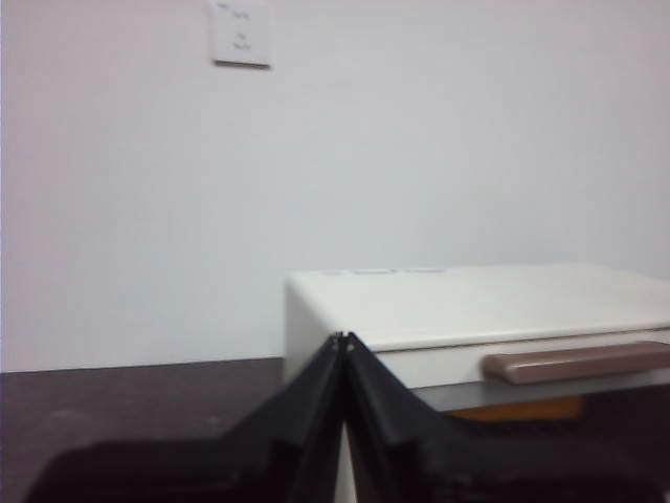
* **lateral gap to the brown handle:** 13.8 centimeters to the right
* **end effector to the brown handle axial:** 13.0 centimeters
